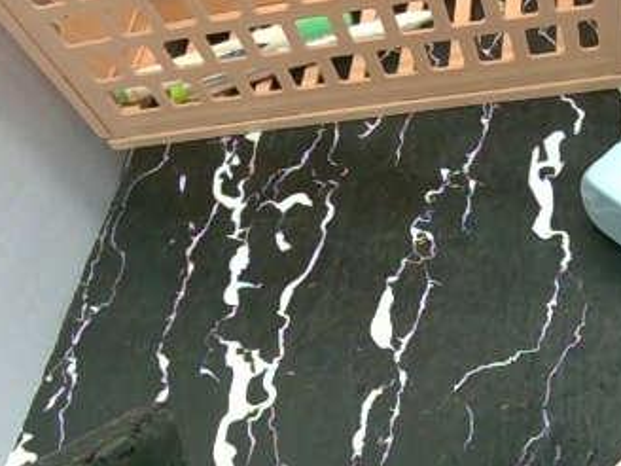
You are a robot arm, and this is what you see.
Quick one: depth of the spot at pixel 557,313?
approx. 278 millimetres
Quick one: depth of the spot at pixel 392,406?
approx. 283 millimetres
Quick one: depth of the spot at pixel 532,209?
approx. 308 millimetres
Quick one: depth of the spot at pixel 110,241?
approx. 387 millimetres
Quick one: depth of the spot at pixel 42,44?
approx. 371 millimetres
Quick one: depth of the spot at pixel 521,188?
approx. 316 millimetres
